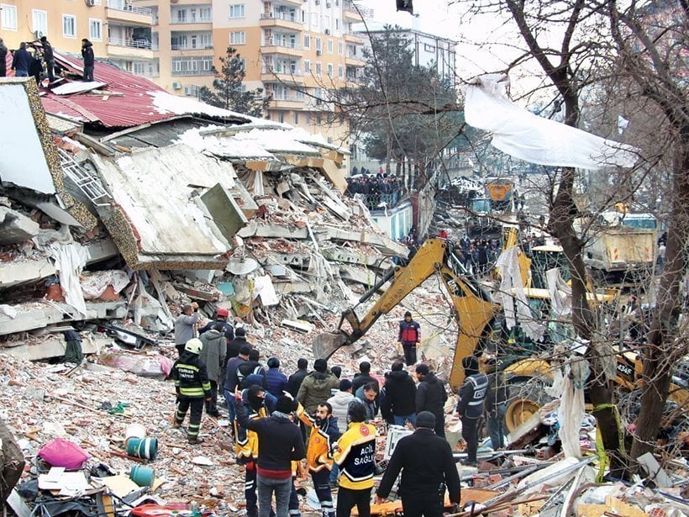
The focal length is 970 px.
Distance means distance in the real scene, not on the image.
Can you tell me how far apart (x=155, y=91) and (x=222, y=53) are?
34.3 metres

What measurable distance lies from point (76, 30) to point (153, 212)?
103 ft

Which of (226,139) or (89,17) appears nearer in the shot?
(226,139)

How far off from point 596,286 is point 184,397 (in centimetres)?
505

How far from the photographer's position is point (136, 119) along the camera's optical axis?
2131cm

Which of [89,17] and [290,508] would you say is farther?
[89,17]

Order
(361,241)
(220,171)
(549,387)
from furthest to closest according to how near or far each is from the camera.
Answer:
(361,241) > (220,171) > (549,387)

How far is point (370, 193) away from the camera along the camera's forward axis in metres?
37.6

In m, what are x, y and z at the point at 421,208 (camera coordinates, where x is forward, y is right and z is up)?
(35.70, 2.83, 1.86)

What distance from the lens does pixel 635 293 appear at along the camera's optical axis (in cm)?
885

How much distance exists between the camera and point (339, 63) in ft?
206

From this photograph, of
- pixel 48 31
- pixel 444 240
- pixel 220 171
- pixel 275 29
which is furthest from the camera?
pixel 275 29

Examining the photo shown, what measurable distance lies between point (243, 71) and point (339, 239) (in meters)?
26.5

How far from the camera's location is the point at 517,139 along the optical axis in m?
8.14

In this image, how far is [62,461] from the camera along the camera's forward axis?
9.56 metres

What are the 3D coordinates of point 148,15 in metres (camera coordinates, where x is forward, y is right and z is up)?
(50.57, -10.32, 12.77)

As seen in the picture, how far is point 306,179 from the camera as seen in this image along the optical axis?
2529 centimetres

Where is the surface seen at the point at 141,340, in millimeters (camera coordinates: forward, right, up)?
(15545, -3286, -1333)

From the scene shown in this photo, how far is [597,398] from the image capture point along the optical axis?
8.96 m

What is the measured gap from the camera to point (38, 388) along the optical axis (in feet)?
39.8

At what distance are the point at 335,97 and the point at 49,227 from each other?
801cm

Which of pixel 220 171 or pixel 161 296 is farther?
pixel 220 171

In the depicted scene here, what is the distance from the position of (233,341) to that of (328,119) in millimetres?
4949
